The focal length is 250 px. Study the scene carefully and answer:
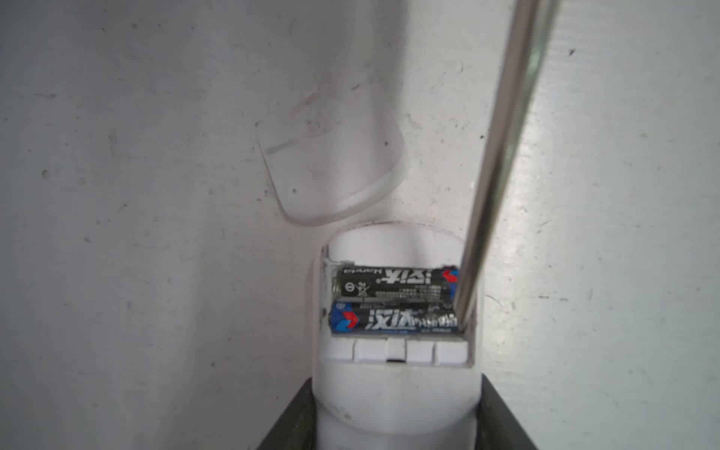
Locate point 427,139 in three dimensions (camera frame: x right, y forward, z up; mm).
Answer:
(17, 95, 37)

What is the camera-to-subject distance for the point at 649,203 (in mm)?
92

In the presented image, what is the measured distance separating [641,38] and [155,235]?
0.196 metres

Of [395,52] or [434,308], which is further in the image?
[395,52]

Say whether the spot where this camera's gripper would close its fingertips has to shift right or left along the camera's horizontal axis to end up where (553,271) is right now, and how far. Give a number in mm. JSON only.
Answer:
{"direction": "right", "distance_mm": 64}

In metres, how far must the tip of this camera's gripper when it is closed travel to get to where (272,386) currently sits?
0.045

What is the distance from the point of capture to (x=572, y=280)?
94mm

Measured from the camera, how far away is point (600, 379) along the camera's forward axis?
0.095m

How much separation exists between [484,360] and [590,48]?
114mm

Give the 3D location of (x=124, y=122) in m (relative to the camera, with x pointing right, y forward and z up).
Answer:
(-0.104, 0.101, 0.045)

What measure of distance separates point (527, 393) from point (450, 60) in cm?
12.1

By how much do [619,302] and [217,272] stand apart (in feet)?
0.507

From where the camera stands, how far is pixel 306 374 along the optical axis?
101mm

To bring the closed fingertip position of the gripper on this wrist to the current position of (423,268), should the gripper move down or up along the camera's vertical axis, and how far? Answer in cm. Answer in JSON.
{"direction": "up", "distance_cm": 4.4}

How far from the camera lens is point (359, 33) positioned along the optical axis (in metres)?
0.095

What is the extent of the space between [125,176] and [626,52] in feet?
0.642

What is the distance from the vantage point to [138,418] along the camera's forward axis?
0.105m

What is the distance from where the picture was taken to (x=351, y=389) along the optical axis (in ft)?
0.233

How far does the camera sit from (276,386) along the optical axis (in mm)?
101

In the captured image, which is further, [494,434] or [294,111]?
[294,111]

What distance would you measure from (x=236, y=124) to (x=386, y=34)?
6.6 cm

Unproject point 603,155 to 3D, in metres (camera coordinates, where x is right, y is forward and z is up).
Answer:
(0.080, 0.092, 0.031)

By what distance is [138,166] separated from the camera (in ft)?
0.332

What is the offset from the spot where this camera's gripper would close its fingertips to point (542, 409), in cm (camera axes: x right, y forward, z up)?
(6.1, 0.2, -0.8)
